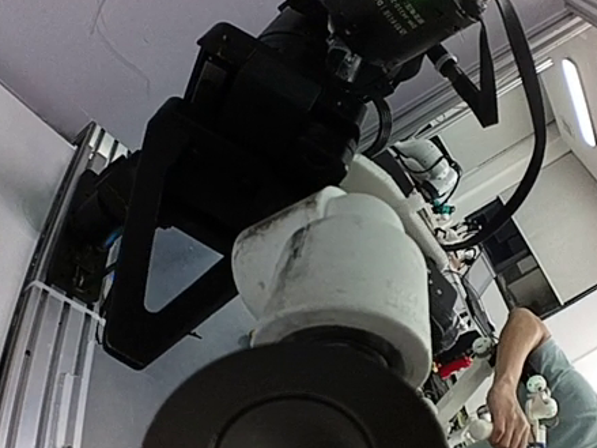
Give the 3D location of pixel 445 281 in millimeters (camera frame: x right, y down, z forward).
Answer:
(58, 23, 176)

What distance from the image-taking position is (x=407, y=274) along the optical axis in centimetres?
9.3

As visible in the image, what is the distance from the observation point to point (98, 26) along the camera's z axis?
54.5 cm

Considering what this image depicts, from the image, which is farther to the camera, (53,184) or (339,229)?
(53,184)

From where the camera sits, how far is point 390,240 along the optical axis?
0.099 m

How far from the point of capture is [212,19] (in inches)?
22.15

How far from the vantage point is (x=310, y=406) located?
0.142 feet

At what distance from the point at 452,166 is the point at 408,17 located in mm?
1943

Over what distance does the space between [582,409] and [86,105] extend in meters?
1.091

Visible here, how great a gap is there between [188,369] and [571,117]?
4.813 meters

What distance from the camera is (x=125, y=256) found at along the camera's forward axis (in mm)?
132

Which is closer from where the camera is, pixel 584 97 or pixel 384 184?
pixel 384 184

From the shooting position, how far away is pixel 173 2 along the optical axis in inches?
21.23

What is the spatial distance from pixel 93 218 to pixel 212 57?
42.2 cm

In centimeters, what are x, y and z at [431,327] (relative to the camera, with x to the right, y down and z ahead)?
(5.1, 4.0, 17.1)

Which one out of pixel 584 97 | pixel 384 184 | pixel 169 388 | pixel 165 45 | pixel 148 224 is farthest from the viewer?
pixel 584 97

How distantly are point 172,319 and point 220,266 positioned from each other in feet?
0.075

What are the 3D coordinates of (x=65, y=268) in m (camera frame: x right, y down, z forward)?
(-0.268, 0.053, 0.488)

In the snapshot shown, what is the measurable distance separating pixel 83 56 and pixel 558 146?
229.77 inches

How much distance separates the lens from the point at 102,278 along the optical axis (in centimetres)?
52.6

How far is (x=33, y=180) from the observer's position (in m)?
0.527

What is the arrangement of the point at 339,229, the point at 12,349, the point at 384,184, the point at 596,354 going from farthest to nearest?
the point at 596,354 → the point at 12,349 → the point at 384,184 → the point at 339,229
